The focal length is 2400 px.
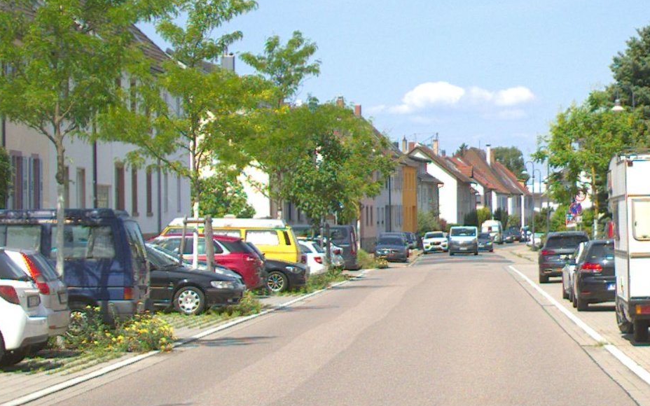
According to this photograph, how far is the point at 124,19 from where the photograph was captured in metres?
34.0

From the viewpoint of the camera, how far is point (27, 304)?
28.1m

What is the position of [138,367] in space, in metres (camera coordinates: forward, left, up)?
(30.22, 2.34, -2.05)

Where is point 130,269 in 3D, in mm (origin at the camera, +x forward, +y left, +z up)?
(35054, 2823, -957)

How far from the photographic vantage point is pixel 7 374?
1113 inches

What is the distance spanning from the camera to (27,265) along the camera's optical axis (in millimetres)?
29203

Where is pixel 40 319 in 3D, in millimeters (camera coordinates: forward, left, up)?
(28140, 3307, -1355)

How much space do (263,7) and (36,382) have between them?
23245 mm

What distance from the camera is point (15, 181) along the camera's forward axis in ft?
205

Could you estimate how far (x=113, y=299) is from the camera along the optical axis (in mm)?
35012

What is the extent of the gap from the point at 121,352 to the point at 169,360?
1.15 metres

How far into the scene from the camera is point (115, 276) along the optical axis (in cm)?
3504

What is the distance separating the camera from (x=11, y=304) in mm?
28058

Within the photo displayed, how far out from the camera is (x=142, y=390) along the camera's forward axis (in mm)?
26079
